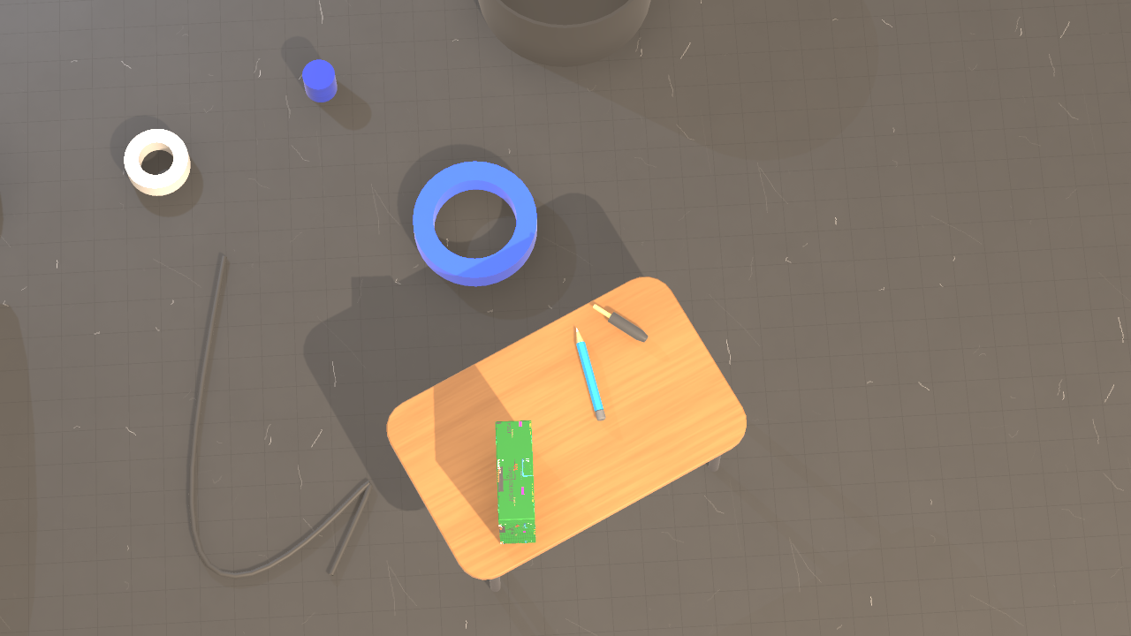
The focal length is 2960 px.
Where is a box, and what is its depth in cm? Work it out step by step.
Pixel: (515, 481)
Edges: (513, 421), (517, 542)
Size in the image = √((517 − 513)² + (542 − 421)²) = 121 px
Actual size ≈ 10.6 cm
Distance = focal length × actual size ÷ size in the image = 2960 × 10.6 ÷ 121 = 259.3 cm
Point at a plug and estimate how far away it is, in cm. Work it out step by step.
Pixel: (623, 324)
Edges: (593, 305), (646, 339)
Size in the image = √((646 − 593)² + (339 − 305)²) = 63 px
Actual size ≈ 5.5 cm
Distance = focal length × actual size ÷ size in the image = 2960 × 5.5 ÷ 63 = 258.4 cm
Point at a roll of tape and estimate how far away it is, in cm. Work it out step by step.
Pixel: (460, 183)
Edges: (413, 223), (536, 223)
Size in the image = 536 − 413 = 123 px
Actual size ≈ 11.1 cm
Distance = focal length × actual size ÷ size in the image = 2960 × 11.1 ÷ 123 = 267.1 cm
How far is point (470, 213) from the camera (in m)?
2.713
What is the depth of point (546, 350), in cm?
255.1
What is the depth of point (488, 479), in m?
2.514
